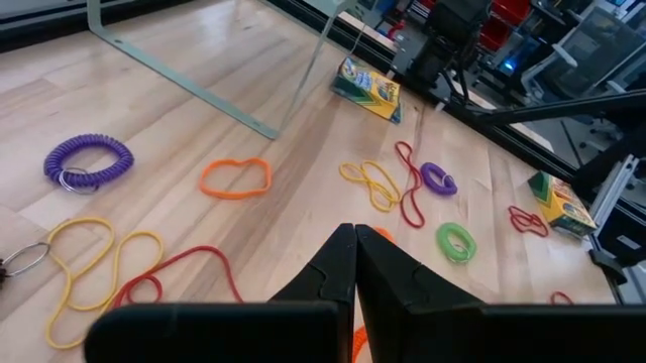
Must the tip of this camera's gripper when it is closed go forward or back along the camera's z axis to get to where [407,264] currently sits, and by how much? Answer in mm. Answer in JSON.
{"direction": "back", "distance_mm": 35}

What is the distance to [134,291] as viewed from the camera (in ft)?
0.671

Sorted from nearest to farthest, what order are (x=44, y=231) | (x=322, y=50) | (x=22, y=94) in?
1. (x=44, y=231)
2. (x=22, y=94)
3. (x=322, y=50)

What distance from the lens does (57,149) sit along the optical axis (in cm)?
23.8

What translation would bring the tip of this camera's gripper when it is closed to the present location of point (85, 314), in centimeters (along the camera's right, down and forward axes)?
(-14.9, 5.6, 7.7)

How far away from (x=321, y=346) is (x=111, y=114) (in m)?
0.321

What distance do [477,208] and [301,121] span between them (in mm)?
262

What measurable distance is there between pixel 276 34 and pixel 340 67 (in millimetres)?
121

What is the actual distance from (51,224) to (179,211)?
77 millimetres

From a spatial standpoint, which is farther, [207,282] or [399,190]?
[399,190]

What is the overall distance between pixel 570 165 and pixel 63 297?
2.567ft

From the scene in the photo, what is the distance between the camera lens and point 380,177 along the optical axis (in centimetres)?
39.0

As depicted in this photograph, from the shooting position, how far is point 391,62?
59.4 cm

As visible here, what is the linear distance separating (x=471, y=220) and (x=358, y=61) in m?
0.342

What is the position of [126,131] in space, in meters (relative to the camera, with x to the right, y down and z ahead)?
(-0.172, -0.046, 0.280)

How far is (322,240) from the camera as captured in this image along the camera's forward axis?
294 mm

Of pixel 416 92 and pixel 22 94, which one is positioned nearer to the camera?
pixel 22 94

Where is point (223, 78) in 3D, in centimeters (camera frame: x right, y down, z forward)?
(-12.1, -12.6, 38.6)

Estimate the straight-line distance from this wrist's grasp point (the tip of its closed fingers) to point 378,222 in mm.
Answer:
235

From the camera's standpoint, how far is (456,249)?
0.366 metres

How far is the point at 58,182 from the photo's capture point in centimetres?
22.6

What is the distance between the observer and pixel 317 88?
0.462 metres

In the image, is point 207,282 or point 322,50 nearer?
point 207,282

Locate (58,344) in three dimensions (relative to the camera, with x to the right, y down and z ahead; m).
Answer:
(-0.143, 0.086, 0.174)

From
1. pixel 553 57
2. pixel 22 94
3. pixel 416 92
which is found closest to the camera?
pixel 22 94

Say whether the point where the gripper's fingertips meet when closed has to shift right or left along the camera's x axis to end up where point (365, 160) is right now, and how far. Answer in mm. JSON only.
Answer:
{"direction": "right", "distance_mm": 39}

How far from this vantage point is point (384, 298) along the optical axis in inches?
2.76
